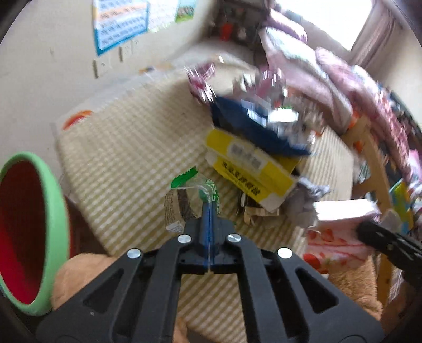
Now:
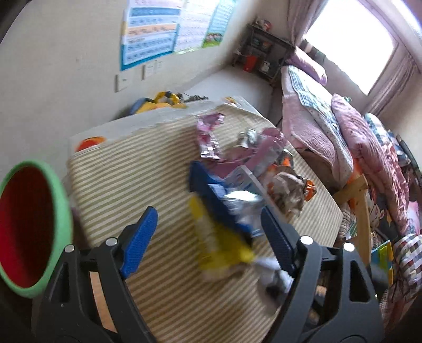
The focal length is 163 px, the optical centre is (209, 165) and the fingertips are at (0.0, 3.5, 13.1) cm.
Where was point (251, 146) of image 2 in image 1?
[250, 89]
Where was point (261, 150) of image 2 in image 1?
[263, 87]
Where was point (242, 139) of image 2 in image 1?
[239, 83]
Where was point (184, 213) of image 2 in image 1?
[195, 162]
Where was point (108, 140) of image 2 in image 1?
[95, 110]
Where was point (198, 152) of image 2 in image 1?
[195, 101]
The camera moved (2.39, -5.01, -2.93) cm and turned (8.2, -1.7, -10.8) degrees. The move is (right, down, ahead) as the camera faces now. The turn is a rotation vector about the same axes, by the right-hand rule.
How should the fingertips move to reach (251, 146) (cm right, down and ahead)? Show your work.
Same point in image 1: (250, 89)
Lens distortion: too large to triangulate
Depth ≈ 29.3 cm
Right of the camera ≈ 7.7 cm
Down from the camera ≈ -3.5 cm
Offset = (right, down, depth) − fingertips = (7.7, -3.5, 29.3) − (0.0, 3.5, 13.1) = (7.7, -7.0, 16.2) cm
If I closed now, would that point be between the fingertips? no
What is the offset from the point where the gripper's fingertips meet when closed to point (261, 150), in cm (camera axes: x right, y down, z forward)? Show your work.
Same point in image 1: (263, 87)
Lens distortion: too large to triangulate
Depth ≈ 27.0 cm
Right of the camera ≈ 8.9 cm
Down from the camera ≈ -2.6 cm
Offset = (right, down, depth) − fingertips = (8.9, -2.6, 27.0) − (0.0, 3.5, 13.1) = (8.9, -6.1, 13.9) cm
If I closed now, would that point be between the fingertips? no
